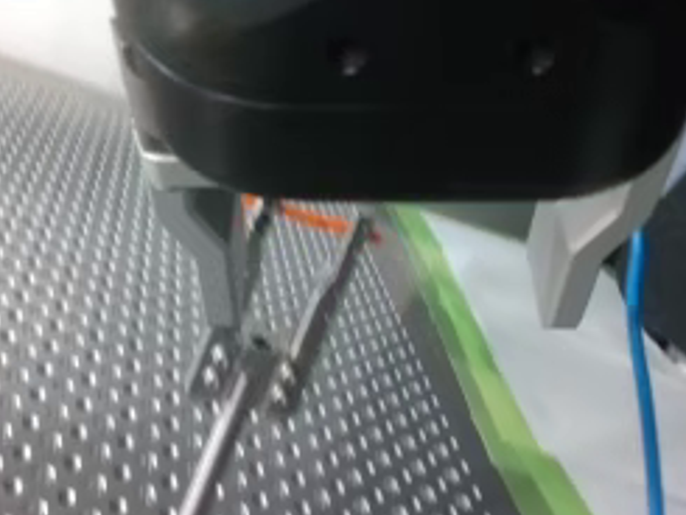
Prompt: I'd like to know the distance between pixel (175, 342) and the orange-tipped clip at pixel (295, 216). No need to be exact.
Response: Roughly 27 centimetres in a straight line.

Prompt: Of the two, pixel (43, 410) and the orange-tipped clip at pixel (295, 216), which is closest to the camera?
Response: That's pixel (43, 410).

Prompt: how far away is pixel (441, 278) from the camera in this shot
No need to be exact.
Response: The depth is 71 centimetres.

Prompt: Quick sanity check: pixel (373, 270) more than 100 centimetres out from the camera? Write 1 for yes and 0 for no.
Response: 0

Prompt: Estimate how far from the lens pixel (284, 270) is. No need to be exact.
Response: Close to 60 centimetres.

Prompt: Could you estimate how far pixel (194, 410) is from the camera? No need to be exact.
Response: Around 41 centimetres.

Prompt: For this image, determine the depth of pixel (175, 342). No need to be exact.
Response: It's 46 centimetres away.

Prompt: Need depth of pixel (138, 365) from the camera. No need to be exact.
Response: 42 centimetres.

